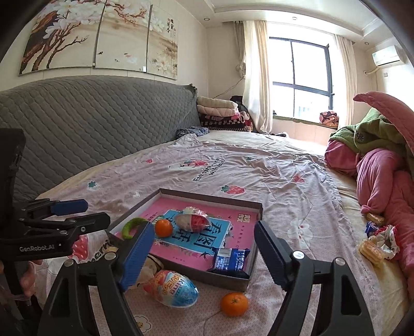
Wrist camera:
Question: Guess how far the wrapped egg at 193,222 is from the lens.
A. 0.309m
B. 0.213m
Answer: A.

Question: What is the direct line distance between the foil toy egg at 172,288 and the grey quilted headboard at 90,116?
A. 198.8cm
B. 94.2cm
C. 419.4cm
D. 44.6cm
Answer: B.

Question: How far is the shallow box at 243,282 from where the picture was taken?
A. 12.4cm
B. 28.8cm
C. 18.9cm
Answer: C.

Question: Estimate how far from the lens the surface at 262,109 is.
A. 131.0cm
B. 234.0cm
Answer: B.

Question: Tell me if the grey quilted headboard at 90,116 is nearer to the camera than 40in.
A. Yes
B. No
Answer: A.

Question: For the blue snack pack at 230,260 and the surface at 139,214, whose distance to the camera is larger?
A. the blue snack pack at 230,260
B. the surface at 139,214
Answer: B.

